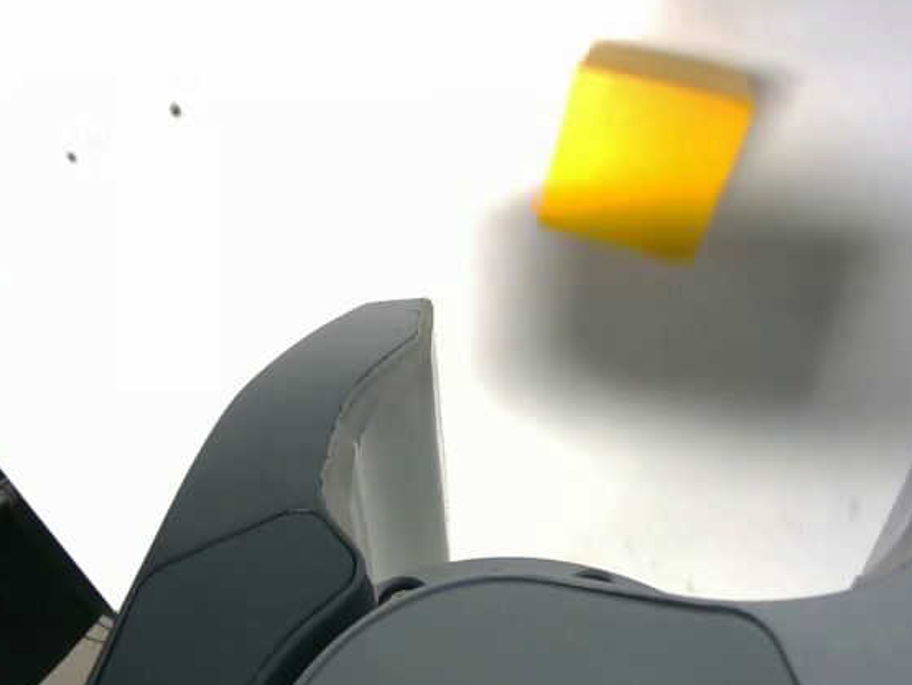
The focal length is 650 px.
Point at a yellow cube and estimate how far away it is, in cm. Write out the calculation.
Location: (656, 124)
Endpoints: (564, 124), (727, 175)
Span in pixels = √((727 - 564)² + (175 - 124)²) = 171 px
True span ≈ 3.8 cm
Distance = focal length × true span / span in pixels = 650 × 3.8 / 171 = 14.4 cm
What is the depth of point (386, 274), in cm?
23.6
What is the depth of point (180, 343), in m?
0.290
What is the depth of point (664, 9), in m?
0.165
